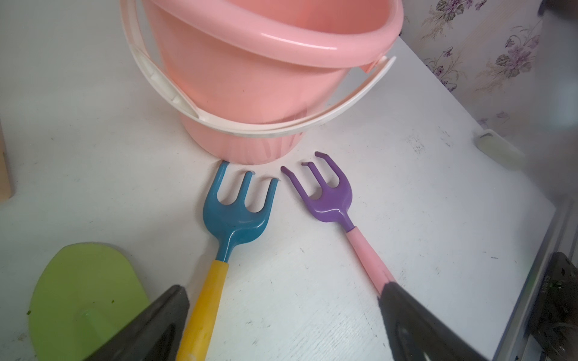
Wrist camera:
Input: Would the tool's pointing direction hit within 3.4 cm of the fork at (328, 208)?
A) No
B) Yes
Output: A
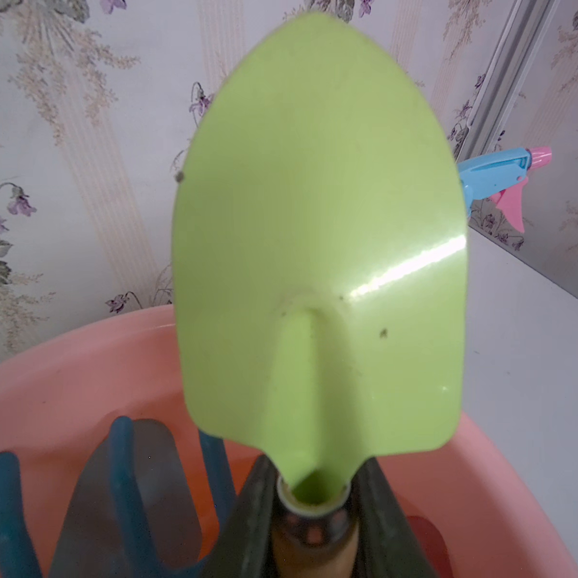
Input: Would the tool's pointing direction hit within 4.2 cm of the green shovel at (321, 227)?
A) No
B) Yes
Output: A
